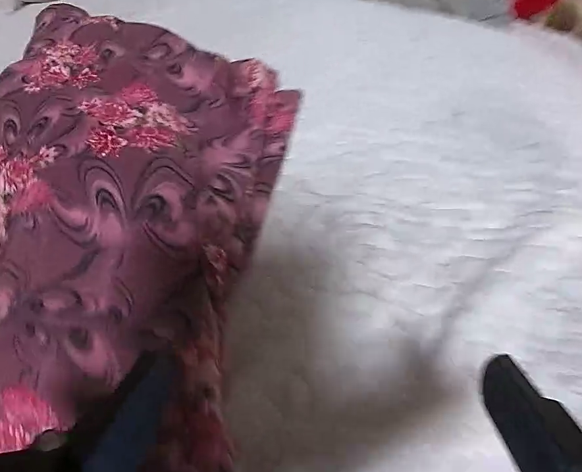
Need depth of point x=152, y=139 from the camera. (in cm) Digits only. -> 19.0
Next: point x=254, y=196 or point x=362, y=430, which is closer to the camera? -> point x=362, y=430
Where along the depth axis is point x=407, y=194, counting from the camera? (in cm) Digits only. -> 21.8
Camera-to-point x=330, y=305 range? (in cm) Digits only. -> 18.4
what's the real distance point x=407, y=194 to point x=236, y=27
(in cm) Digits only. -> 22.4
depth from camera for point x=424, y=98
(in cm) Digits only. -> 26.8
how far apart point x=362, y=430 and point x=424, y=98
(in cm) Digits only. -> 22.4
